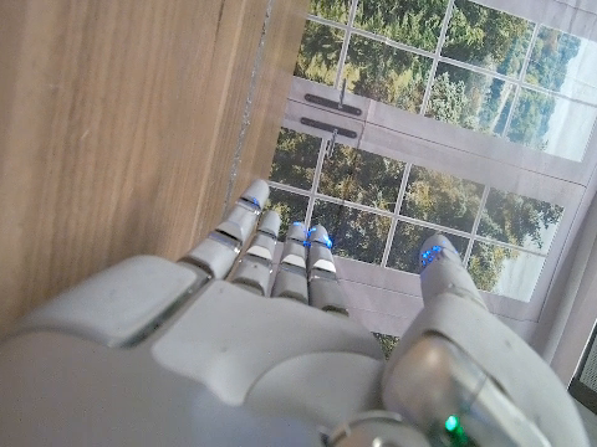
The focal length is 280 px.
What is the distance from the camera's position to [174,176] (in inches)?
9.16

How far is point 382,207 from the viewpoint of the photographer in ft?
2.018

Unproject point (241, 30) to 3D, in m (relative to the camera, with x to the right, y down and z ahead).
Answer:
(-0.052, -0.171, 0.283)

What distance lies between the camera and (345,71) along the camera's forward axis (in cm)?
59.1

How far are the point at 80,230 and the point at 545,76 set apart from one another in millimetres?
821

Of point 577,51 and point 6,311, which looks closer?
point 6,311

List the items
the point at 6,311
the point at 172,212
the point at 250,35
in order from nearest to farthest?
the point at 6,311 → the point at 172,212 → the point at 250,35

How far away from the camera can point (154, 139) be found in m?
0.196

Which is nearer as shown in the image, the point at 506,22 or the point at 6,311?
the point at 6,311

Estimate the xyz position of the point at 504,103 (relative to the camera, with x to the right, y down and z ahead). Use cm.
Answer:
(45.7, -24.6, 56.8)

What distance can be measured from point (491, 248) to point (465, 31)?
449mm

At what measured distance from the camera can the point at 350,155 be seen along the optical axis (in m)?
0.607

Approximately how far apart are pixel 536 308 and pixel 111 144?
86.2 cm

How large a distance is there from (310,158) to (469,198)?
0.376 metres

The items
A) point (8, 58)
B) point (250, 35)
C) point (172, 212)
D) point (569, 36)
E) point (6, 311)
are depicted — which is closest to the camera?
point (8, 58)

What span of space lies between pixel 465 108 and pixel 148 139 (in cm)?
63.1

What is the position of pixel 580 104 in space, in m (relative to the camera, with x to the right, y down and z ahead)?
(0.633, -0.248, 0.553)

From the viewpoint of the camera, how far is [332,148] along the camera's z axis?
60.8 centimetres

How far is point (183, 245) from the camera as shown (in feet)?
0.919

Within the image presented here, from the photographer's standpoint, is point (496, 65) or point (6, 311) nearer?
point (6, 311)

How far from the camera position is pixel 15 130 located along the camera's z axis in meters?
0.116

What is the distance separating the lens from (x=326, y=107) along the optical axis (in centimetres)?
60.1

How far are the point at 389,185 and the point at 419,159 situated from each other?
0.280ft
